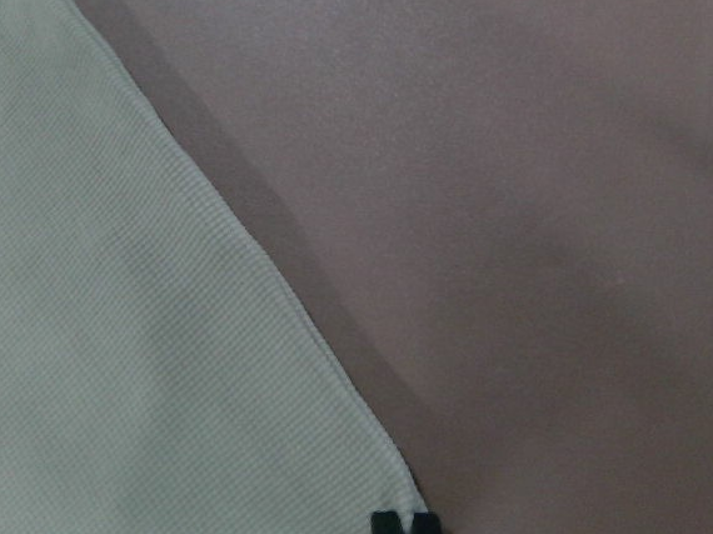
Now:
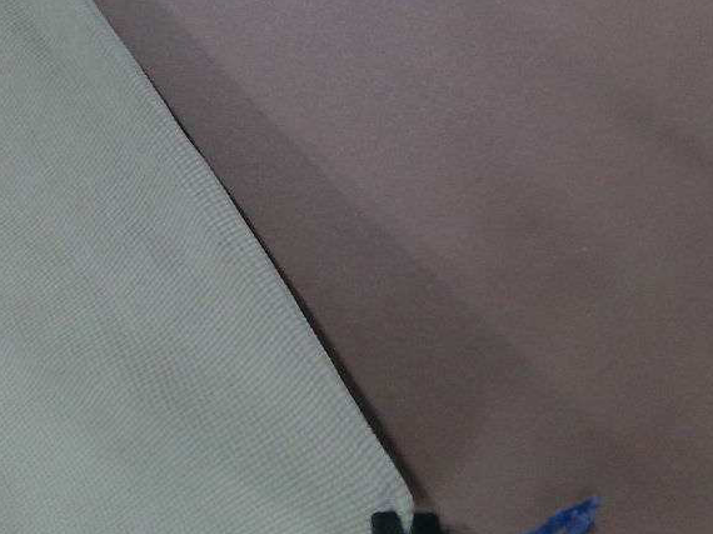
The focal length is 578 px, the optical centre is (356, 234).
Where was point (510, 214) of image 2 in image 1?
[533, 240]
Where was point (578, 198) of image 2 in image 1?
[610, 222]
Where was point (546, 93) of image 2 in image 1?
[571, 104]
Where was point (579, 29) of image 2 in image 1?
[607, 33]
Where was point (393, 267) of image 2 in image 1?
[398, 299]
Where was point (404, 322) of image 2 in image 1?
[411, 363]
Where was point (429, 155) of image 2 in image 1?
[439, 173]
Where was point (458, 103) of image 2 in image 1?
[471, 115]
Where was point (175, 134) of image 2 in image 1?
[152, 148]
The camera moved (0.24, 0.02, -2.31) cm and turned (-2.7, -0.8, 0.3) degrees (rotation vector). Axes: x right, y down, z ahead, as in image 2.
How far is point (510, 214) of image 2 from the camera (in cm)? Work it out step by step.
Same point in image 1: (533, 240)
Lens distortion: small
Without the rotation = (533, 240) rotated by (2.7, 0.8, -0.3) degrees = (542, 212)
Disparity in x = 542 - 510 = 32 px
Pixels from centre = 542 - 356 = 186 px
Depth = (focal length * move right - pixels from centre * move ahead) / disparity = (578 * 0.24 - 186 * (-2.31)) / 32 = (138.72 - (-429.66)) / 32 = 568.38 / 32 = 17.8 cm
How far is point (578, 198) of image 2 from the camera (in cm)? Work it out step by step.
Same point in image 1: (610, 222)
Lens distortion: small
Without the rotation = (610, 222) rotated by (2.7, 0.8, -0.3) degrees = (620, 193)
Disparity in x = 620 - 578 = 42 px
Pixels from centre = 620 - 356 = 264 px
Depth = (focal length * move right - pixels from centre * move ahead) / disparity = (578 * 0.24 - 264 * (-2.31)) / 42 = (138.72 - (-609.84)) / 42 = 748.56 / 42 = 17.8 cm
